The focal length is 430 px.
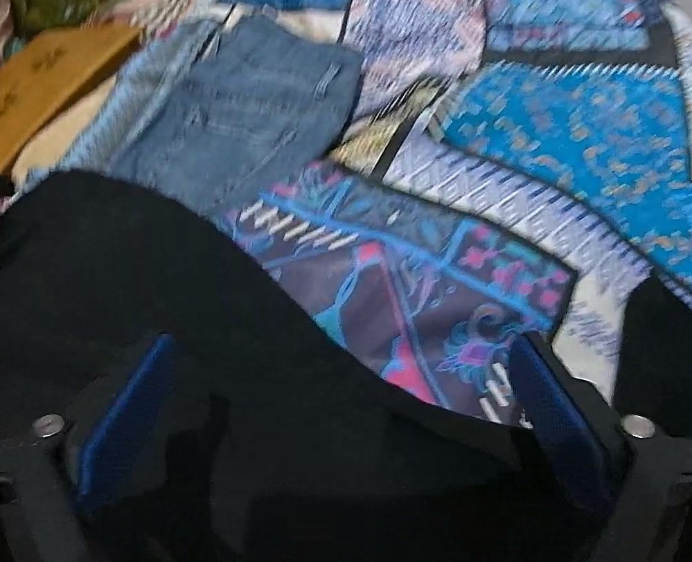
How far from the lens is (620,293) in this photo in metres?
0.22

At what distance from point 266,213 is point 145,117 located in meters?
0.30

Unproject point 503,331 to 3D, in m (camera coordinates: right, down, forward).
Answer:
(0.079, 0.027, 0.205)

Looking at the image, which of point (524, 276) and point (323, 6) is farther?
point (323, 6)

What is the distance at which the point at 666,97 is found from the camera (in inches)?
11.87

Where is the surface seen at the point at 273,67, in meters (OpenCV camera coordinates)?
(-0.076, -0.221, 0.402)

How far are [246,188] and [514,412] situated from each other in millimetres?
242

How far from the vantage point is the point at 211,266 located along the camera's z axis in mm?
205

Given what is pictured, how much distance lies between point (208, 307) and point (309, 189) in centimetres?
9.1

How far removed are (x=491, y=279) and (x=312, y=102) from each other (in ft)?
0.85

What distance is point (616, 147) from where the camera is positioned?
0.26 m

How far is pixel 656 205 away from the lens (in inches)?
9.71

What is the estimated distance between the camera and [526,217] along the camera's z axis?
22.2 centimetres

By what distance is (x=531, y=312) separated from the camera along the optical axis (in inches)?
8.12

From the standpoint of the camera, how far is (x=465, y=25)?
42.8cm

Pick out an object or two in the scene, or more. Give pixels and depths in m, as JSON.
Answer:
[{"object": "patterned blue bedspread", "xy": [575, 124], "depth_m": 0.264}, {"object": "wooden board", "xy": [28, 90], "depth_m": 0.507}]

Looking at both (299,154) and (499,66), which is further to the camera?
(499,66)

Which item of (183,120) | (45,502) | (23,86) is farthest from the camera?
(23,86)
